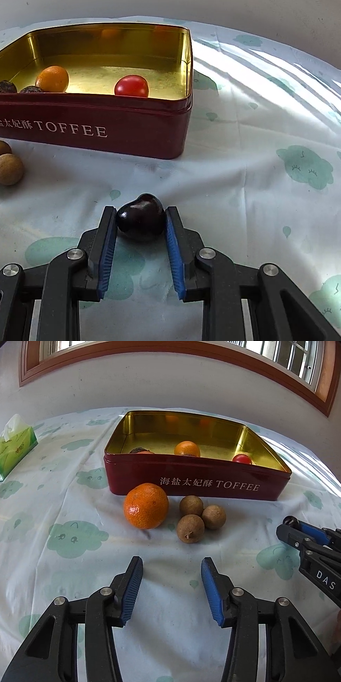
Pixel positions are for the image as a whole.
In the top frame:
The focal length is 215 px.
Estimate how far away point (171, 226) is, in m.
0.102
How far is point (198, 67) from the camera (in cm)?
25.7
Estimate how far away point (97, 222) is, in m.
0.127
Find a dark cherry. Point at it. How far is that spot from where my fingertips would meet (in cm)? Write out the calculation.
Where the fingertips would meet: pixel (141, 217), depth ≈ 12.9 cm
Dark cherry: pixel (140, 217), depth ≈ 11.1 cm
Forward = object depth − fingertip depth = 11.1 − 12.9 = -1.8 cm
Right of the fingertips ≈ -0.1 cm
Down from the fingertips ≈ -0.5 cm
Total distance = √(forward² + right² + down²) = √((-1.8)² + (-0.1)² + (-0.5)²) = 1.9 cm
